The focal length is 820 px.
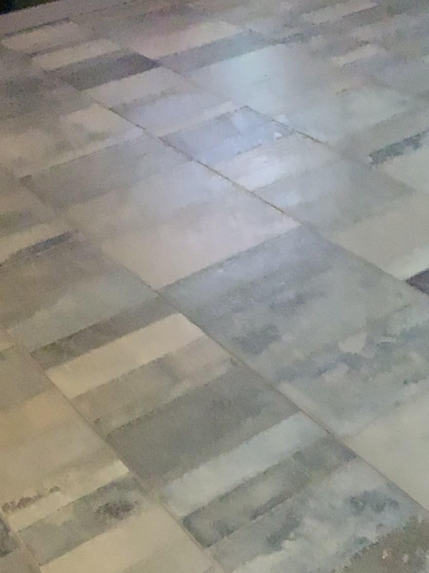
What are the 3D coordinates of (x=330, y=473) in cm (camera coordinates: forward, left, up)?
(187, -27, -43)

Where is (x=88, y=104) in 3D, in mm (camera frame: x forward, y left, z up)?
(3683, 561, 804)

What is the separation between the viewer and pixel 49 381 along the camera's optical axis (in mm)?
2150

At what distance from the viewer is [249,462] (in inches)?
74.7

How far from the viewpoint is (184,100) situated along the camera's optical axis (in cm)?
368

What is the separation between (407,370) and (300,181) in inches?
42.4

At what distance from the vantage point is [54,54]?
4257mm

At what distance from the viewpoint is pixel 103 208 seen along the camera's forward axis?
9.53 feet

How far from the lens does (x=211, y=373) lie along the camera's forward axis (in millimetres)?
2163

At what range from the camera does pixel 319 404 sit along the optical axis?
2.06m

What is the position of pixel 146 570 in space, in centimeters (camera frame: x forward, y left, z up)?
(165, 14, -59)

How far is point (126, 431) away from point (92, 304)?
0.56 metres

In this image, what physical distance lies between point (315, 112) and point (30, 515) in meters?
2.29

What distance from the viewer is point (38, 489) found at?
1.84 meters

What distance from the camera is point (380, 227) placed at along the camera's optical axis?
275 centimetres
